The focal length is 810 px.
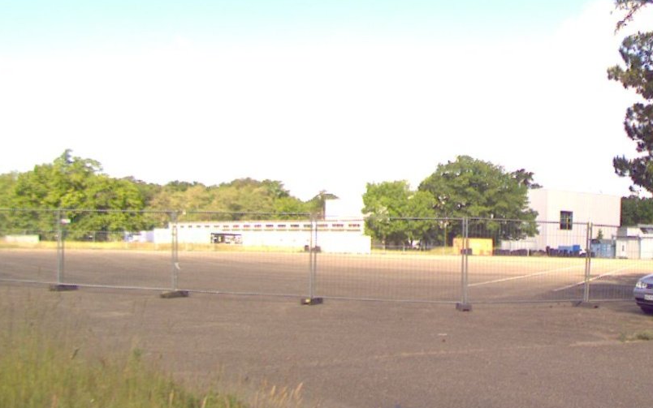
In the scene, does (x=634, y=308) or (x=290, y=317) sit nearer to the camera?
(x=290, y=317)

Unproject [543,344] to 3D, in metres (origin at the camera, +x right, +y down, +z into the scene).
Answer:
(3.28, 2.04, 11.80)

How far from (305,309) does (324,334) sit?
432 cm

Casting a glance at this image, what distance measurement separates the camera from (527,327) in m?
13.9

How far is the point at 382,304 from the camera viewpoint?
18.1 meters

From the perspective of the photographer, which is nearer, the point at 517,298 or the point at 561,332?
the point at 561,332

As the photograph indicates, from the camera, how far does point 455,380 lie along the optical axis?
849cm

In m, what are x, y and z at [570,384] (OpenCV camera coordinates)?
(2.54, 1.82, 8.07)

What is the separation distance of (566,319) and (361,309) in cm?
431

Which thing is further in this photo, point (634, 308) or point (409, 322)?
point (634, 308)

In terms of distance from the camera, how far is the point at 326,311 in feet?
53.8

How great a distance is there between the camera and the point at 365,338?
1211 centimetres

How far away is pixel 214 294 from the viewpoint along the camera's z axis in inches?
814

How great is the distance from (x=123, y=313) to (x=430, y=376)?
8.48m

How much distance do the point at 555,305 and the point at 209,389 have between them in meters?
12.2

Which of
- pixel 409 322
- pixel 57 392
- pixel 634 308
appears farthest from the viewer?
pixel 634 308

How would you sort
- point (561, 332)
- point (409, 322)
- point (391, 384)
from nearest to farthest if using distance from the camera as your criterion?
point (391, 384) → point (561, 332) → point (409, 322)

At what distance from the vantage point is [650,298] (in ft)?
54.2

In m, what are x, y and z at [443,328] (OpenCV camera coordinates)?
(1.98, 2.04, 13.57)

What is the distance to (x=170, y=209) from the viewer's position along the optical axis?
65.1 ft

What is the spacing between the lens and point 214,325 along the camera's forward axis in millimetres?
13848

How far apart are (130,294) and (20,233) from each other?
14.4ft

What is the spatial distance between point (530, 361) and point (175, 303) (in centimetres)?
999
